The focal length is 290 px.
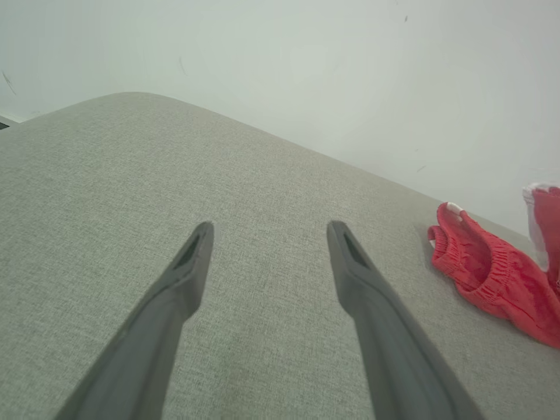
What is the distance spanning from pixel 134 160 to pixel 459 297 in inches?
14.17

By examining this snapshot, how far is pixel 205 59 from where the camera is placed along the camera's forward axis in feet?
1.967

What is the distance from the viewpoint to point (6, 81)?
0.672 metres

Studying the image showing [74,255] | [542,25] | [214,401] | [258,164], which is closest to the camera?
[214,401]

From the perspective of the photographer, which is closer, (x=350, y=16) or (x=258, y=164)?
(x=258, y=164)

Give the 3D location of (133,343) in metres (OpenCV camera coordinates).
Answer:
(-0.032, 0.029, 0.059)

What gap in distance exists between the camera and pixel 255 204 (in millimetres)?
290

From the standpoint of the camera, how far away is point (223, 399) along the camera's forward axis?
0.160 metres

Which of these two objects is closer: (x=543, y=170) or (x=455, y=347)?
(x=455, y=347)

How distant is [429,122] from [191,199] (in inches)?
21.83

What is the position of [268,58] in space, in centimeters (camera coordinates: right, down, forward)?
(-2.3, -31.2, 58.6)

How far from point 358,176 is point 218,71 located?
0.389m

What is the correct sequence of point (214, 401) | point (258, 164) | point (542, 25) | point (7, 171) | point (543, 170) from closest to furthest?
point (214, 401) < point (7, 171) < point (258, 164) < point (542, 25) < point (543, 170)

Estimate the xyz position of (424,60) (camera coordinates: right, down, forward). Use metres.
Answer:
(0.278, -0.287, 0.554)

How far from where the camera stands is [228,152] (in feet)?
1.195

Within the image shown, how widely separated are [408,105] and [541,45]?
0.240 metres

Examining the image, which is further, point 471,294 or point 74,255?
point 471,294

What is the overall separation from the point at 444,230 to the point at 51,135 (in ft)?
1.443

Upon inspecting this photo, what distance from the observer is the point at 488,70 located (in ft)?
1.791

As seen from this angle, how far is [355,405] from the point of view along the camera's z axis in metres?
0.180

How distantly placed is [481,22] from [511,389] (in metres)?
0.589

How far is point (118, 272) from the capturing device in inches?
7.59

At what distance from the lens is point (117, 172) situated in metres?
0.269
